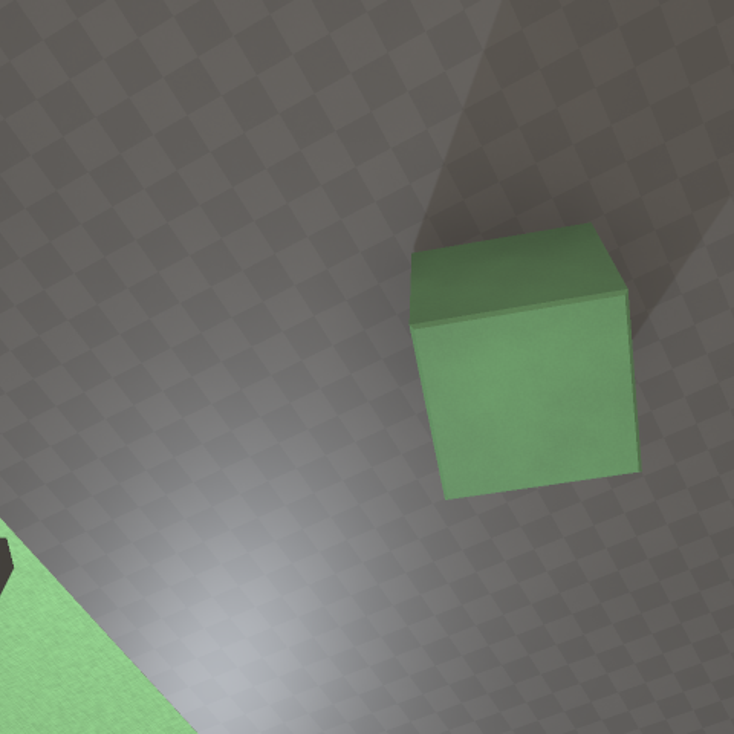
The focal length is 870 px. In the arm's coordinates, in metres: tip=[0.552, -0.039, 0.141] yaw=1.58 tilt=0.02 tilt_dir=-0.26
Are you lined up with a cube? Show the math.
Cube: pixel (525, 361)
Spot straight below the gripper: (404, 164)
Error right in the picture ≈ 0.035 m
Error up in the picture ≈ -0.040 m
Picture right, in the arm's axes = (cos(yaw), sin(yaw)) = (cos(1.58), sin(1.58)) = (-0.009, 1.000)
Picture up, in the arm's axes = (-sin(yaw), cos(yaw)) = (-1.000, -0.009)
Move = error right * picture right + error up * picture up = 0.035 * (-0.009, 1.000) + (-0.040) * (-1.000, -0.009) = (0.040, 0.035) m
Target = tip + move = (0.552, -0.039) + (0.040, 0.035) = (0.592, -0.004) m
Length of the move = sqrt(0.040^2 + 0.035^2) = 0.053 m
Lined up (within 0.02 m)? 0.053 >= 0.02, so no
